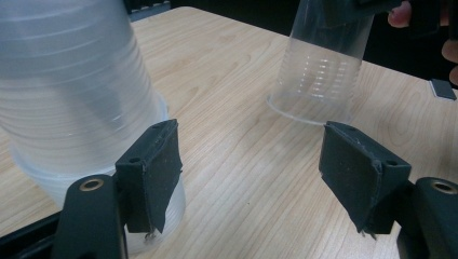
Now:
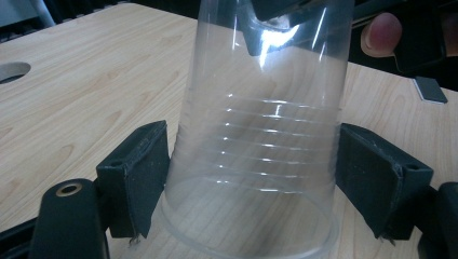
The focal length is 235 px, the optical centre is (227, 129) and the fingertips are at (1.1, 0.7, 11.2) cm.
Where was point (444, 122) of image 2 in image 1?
[451, 113]
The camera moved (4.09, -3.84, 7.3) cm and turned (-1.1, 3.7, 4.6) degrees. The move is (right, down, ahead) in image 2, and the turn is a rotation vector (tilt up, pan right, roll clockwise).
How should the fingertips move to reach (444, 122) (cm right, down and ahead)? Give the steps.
In image 1: (451, 113)
Lens distortion: small
With the camera's turn undone = (451, 113) rotated by (1.1, -3.7, -4.6) degrees = (422, 93)
Parallax in y = 93 - 122 = -29 px
Pixels from centre = 93 - 129 = -36 px
Depth = (focal length * move down - pixels from centre * move ahead) / parallax = (235 * (-3.84) - (-36) * 7.3) / (-29) = (-902.4 - (-262.8)) / (-29) = -639.6 / (-29) = 22.1 cm
Right of the camera: about 20.6 cm
Down from the camera: about -0.6 cm
From the fingertips = (right, down, depth) - fingertips = (20.6, -0.6, 22.1) - (1.1, 0.7, 11.2) = (19.5, -1.3, 10.9) cm
Between the fingers? no
